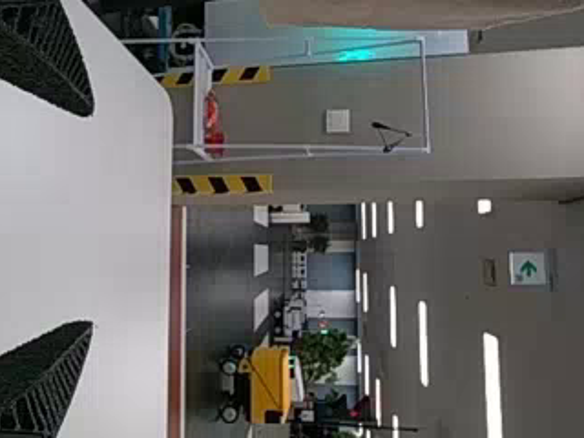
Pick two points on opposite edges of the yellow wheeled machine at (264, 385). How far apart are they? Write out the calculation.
Actual size ≈ 64.0 cm
Edge pixels: (234, 385), (291, 385)
Size in pixels = 291 - 234 = 57 px
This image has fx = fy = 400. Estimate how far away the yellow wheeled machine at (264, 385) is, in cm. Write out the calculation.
Depth = focal length · actual size / size in pixels = 400 · 64.0 / 57 = 449.1 cm
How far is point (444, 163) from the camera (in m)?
2.030
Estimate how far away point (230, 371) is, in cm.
424.9
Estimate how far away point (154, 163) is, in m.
0.568
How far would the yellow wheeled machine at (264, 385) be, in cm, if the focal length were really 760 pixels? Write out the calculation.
Depth = focal length · actual size / size in pixels = 760 · 64.0 / 57 = 853.3 cm
